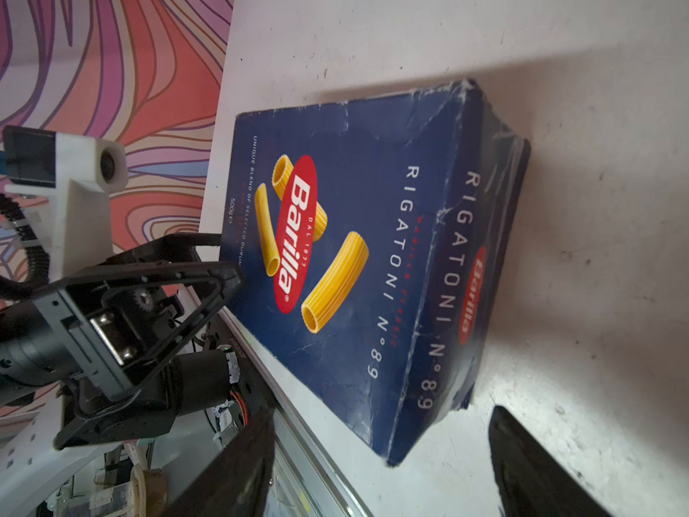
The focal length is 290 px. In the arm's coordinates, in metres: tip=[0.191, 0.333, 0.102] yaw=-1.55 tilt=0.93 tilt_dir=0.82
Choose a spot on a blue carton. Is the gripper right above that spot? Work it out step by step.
Blue carton: at (368, 250)
Spot straight below the gripper: (413, 404)
Offset right in the image ≈ -0.018 m
Offset up in the image ≈ 0.056 m
Image right, in the arm's axes = (cos(yaw), sin(yaw)) = (cos(-1.55), sin(-1.55)) = (0.021, -1.000)
Image up, in the arm's axes = (-sin(yaw), cos(yaw)) = (1.000, 0.021)
Move = offset right × image right + offset up × image up = -0.018 × (0.021, -1.000) + 0.056 × (1.000, 0.021) = (0.056, 0.019) m
Target = tip + move = (0.191, 0.333) + (0.056, 0.019) = (0.247, 0.352) m
Distance to move = √(0.056² + 0.019²) = 0.059 m
Lined up (within 0.02 m)? 0.059 ≥ 0.02, so no
